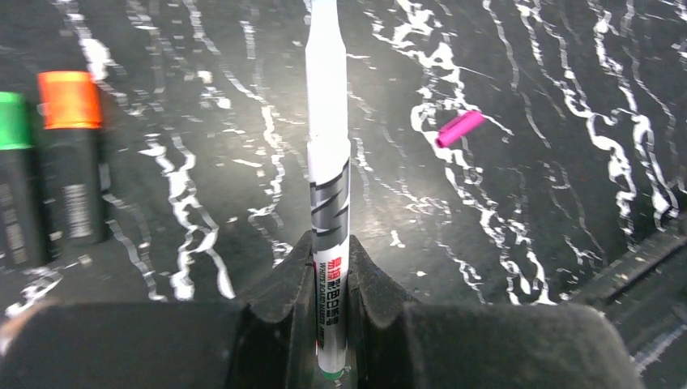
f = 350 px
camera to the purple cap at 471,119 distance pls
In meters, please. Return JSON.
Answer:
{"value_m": 0.276}
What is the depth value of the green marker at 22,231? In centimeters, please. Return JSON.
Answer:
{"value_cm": 21.3}
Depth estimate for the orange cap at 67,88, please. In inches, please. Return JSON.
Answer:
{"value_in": 8.3}
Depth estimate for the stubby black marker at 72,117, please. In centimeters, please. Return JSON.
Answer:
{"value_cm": 21.1}
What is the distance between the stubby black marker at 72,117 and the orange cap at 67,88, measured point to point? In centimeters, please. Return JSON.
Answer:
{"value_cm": 1.7}
